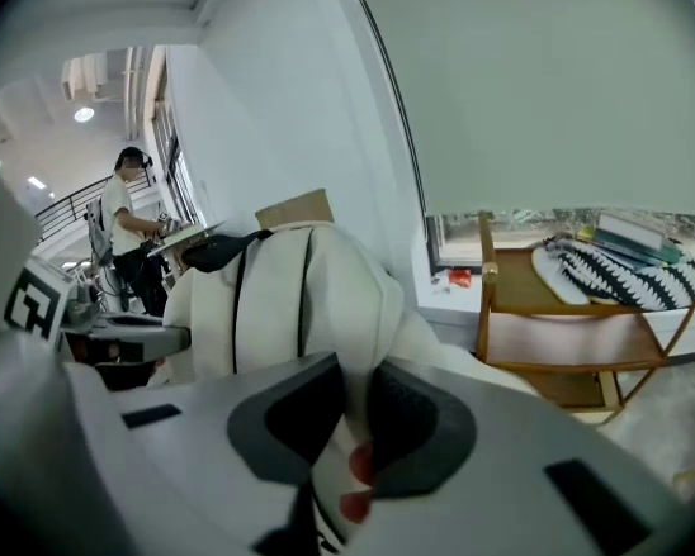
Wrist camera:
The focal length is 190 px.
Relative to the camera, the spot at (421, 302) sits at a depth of 88 cm.
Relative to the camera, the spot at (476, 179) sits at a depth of 62 cm.
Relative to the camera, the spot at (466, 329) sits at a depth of 79 cm.
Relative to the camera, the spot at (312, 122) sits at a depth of 68 cm.
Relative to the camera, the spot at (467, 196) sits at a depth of 68 cm.
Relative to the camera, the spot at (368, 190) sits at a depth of 73 cm.
